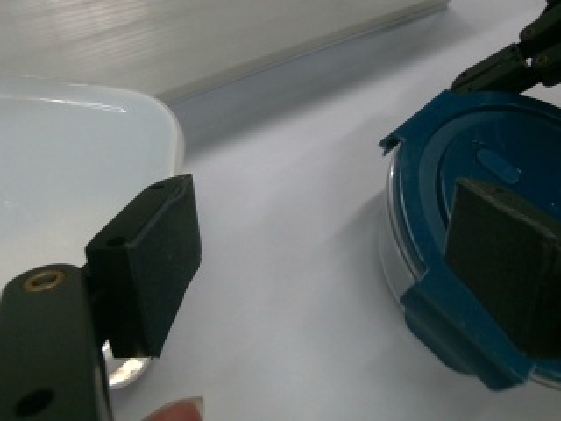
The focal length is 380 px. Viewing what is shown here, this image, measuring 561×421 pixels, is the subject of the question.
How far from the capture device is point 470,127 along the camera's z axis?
7.32 inches

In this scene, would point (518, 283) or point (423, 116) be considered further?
point (423, 116)

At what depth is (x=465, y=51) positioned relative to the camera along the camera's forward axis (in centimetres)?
33.5

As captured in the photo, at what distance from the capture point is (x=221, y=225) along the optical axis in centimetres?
21.8

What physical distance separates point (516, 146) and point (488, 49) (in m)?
0.209

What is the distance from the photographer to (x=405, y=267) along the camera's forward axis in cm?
15.2

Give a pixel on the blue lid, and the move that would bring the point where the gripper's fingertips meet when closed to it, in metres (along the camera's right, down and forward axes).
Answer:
(540, 176), offset (0.117, -0.012, 0.070)

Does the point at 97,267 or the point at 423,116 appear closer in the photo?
the point at 97,267

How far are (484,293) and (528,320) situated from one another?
14 mm

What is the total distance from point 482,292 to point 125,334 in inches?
3.23

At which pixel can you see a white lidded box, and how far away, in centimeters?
(32, 176), 18.6 centimeters

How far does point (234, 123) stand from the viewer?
0.256 metres

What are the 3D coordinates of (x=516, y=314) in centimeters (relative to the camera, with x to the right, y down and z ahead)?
(5.1, 2.3, 8.0)

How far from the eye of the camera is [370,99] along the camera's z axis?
28.7 cm

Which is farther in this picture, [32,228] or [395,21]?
[395,21]

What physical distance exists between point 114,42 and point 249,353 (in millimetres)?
216

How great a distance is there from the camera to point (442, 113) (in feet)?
0.619

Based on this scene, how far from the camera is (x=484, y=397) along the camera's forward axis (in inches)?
7.46

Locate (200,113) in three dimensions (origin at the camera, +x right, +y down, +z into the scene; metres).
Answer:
(-0.053, -0.065, 0.256)
